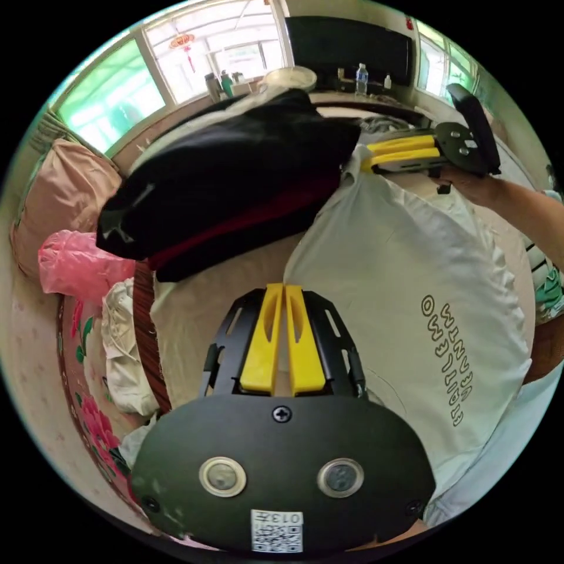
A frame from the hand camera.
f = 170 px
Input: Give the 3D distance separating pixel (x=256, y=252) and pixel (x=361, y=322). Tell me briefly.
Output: Measured point to point, pixel (x=256, y=252) and pixel (x=361, y=322) are 0.172 metres apart.
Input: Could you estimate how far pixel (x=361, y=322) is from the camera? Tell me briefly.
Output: Pixel (x=361, y=322) sits 0.185 metres from the camera.
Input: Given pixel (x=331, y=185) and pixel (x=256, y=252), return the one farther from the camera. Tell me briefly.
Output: Between pixel (x=331, y=185) and pixel (x=256, y=252), the one lying at greater depth is pixel (x=256, y=252).
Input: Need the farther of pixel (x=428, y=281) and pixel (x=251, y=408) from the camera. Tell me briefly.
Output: Of the pair pixel (x=428, y=281) and pixel (x=251, y=408), the one farther out is pixel (x=428, y=281).
